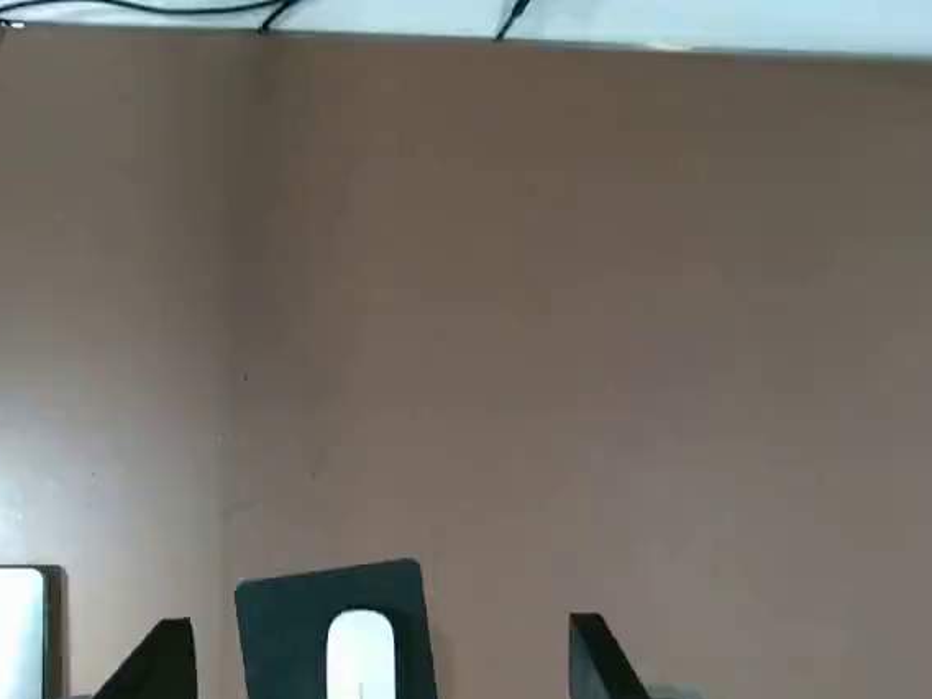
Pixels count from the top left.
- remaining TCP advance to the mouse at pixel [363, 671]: 338 mm.
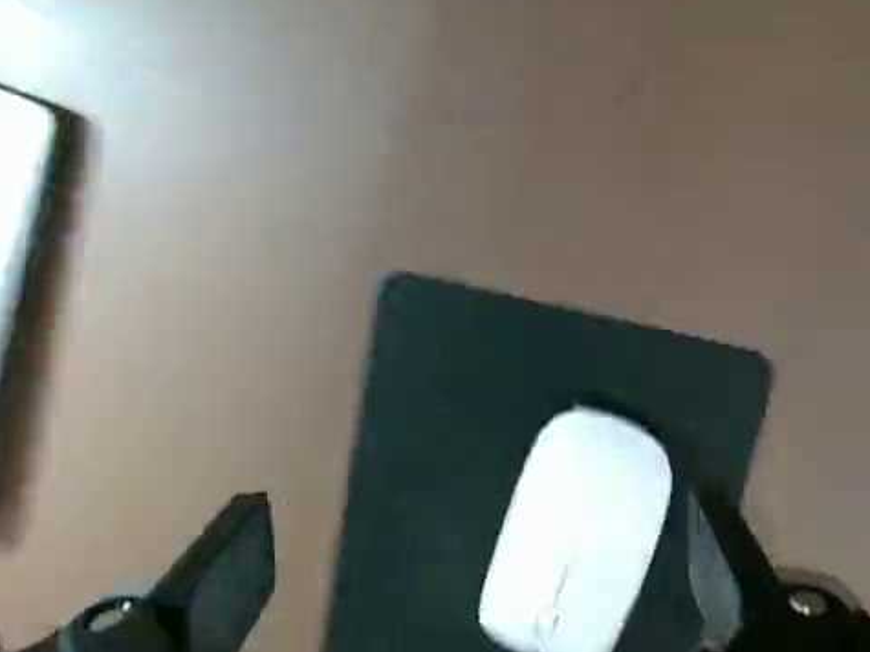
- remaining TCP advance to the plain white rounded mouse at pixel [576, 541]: 101 mm.
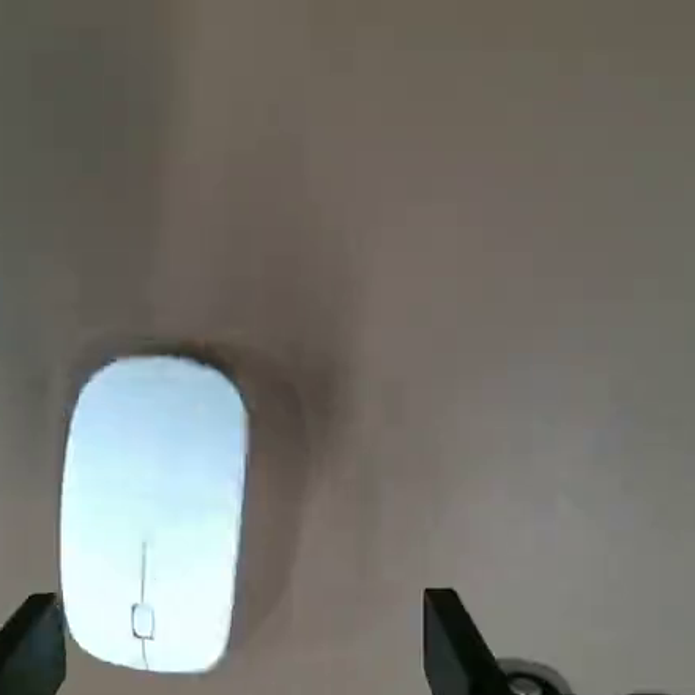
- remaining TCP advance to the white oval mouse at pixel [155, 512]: 26 mm.
